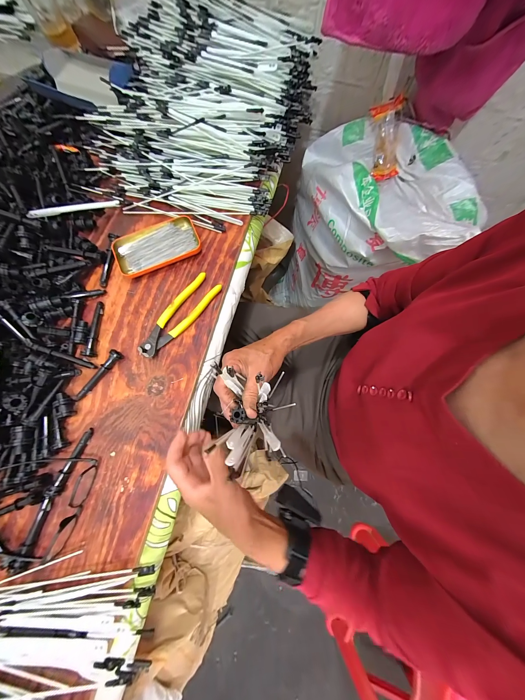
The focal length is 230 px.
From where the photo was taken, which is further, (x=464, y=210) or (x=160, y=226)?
(x=464, y=210)

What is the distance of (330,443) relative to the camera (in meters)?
0.48

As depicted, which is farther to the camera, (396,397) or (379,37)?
(379,37)

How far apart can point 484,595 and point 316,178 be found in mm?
744

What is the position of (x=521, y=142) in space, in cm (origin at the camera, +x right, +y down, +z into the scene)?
(69.5, -55.8, 62.0)

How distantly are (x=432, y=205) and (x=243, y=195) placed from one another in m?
0.44

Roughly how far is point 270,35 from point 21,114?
51.4cm

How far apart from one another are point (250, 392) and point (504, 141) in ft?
3.17

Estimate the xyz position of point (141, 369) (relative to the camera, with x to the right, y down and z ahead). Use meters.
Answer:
(-0.197, 0.031, 0.374)

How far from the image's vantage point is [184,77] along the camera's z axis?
1.404 feet

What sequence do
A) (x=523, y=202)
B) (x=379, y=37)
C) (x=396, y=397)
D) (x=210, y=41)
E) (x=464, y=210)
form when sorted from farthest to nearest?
1. (x=523, y=202)
2. (x=464, y=210)
3. (x=210, y=41)
4. (x=379, y=37)
5. (x=396, y=397)

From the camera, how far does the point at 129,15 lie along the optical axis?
517 millimetres

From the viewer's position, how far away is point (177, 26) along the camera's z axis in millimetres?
428

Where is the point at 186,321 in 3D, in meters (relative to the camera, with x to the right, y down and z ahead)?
(-0.125, -0.046, 0.379)

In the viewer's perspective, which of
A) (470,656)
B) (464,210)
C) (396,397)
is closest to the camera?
(470,656)

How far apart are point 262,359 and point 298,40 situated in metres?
0.63

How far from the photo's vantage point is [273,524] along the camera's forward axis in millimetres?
305

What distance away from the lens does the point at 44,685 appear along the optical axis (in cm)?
30.1

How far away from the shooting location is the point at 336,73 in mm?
563

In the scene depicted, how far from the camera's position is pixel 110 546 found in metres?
0.32

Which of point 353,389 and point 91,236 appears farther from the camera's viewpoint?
point 91,236

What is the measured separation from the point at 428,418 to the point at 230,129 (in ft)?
1.76

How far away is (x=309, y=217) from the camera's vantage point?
721mm
